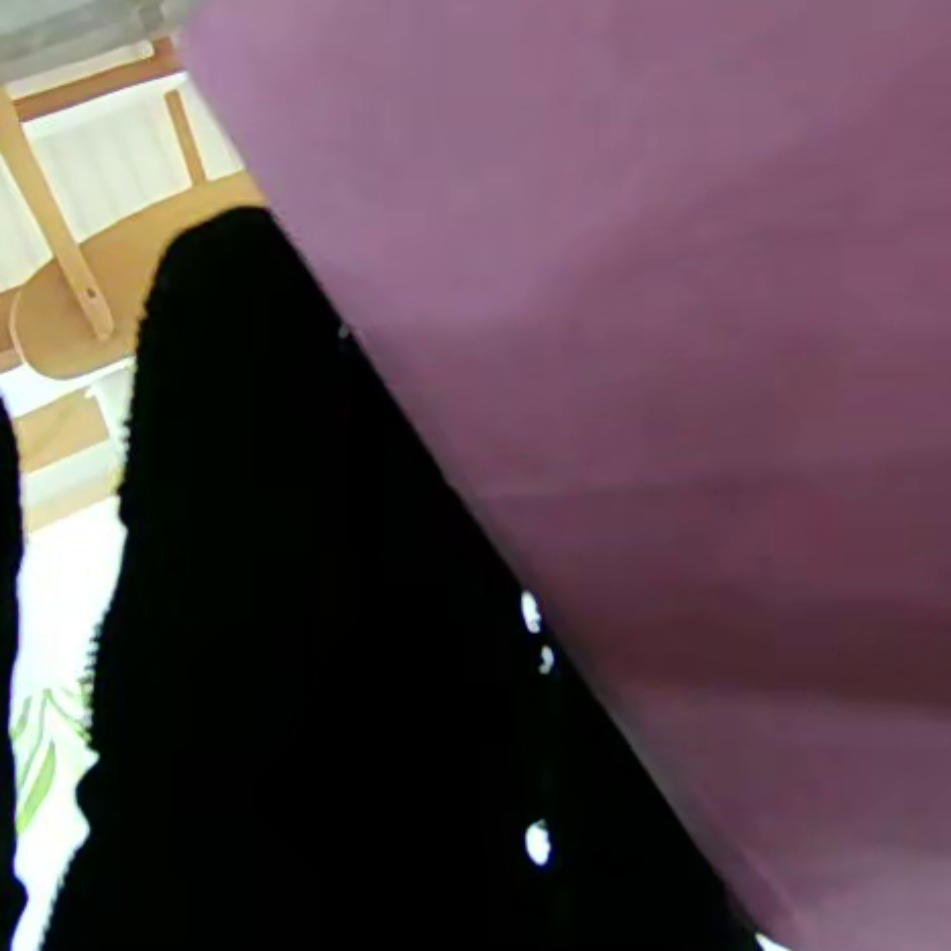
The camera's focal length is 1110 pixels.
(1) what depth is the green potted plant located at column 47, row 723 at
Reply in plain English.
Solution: It's roughly 16.5 inches from the lens.
